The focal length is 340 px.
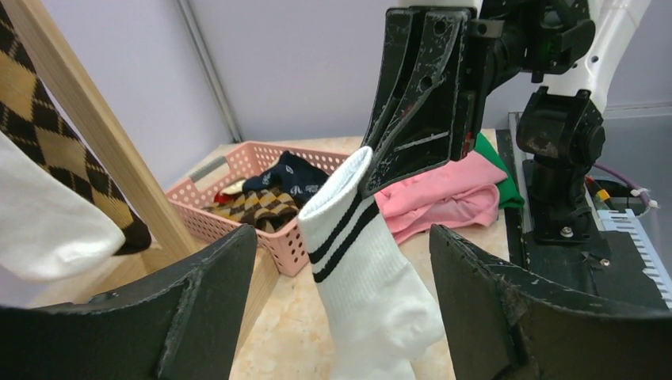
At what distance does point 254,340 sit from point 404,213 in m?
0.25

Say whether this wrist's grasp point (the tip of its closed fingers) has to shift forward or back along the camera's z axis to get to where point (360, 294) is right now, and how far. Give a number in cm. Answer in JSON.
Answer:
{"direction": "forward", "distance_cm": 8.0}

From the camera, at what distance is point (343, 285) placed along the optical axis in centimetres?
21.6

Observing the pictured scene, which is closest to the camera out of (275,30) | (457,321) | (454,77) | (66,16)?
(457,321)

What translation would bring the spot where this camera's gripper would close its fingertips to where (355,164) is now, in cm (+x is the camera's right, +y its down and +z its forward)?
(0.8, -3.5, 5.6)

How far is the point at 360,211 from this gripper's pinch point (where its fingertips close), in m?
0.07

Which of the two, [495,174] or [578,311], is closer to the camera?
[578,311]

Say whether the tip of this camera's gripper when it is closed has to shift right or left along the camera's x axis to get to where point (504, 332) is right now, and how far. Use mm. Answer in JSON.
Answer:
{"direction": "right", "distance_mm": 38}

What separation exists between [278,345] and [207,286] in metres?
0.33

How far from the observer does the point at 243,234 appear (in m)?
0.13

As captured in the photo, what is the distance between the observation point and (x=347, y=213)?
199mm

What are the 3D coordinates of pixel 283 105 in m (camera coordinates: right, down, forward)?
(-0.155, -0.225, 0.914)

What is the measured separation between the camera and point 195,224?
1.751ft

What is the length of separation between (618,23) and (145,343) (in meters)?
0.50

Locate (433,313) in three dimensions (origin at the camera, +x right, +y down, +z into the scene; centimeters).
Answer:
(6.8, 9.2, 25.4)

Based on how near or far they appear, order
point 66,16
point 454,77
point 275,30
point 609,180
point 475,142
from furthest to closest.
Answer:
point 275,30 → point 66,16 → point 609,180 → point 475,142 → point 454,77

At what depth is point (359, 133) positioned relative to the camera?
887 millimetres

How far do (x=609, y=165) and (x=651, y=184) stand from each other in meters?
0.06

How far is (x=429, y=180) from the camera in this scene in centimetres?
50.7

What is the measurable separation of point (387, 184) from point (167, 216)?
0.31 m

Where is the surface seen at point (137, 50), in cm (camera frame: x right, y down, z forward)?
(-44.3, -30.4, 73.5)

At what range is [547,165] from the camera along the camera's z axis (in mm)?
438

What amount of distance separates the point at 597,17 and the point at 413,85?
267 mm

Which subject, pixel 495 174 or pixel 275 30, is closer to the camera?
pixel 495 174

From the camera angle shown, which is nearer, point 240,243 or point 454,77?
point 240,243

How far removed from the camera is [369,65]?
2.557ft

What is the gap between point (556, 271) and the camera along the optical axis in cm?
38.6
